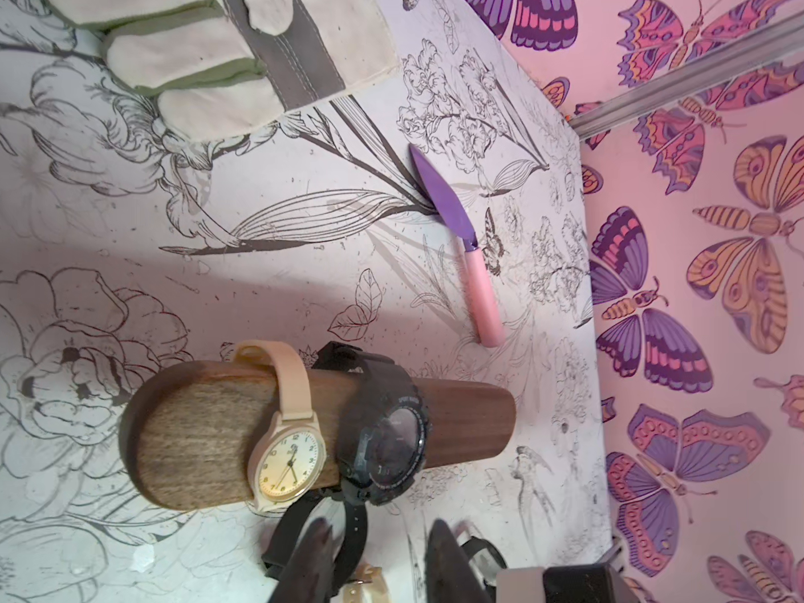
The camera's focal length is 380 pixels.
**Question:** How far is the stand seen at x=197, y=440 from me, looking through this camera?
A) 5.3 in
B) 8.1 in
C) 18.7 in
D) 12.3 in
**Answer:** A

**Question:** How far is the chunky black watch seen at x=386, y=451 from me, looking through this camera?
A) 7.0 in
B) 11.4 in
**Answer:** A

**Question:** How far is the cream watch seen at x=289, y=463 from me, looking through this camera?
A) 6.0 in
B) 8.9 in
**Answer:** A

**Question:** How far to the side of the end effector does the stand seen at x=197, y=440 lie?
A) 2.6 in to the right
B) 2.6 in to the left
**Answer:** B

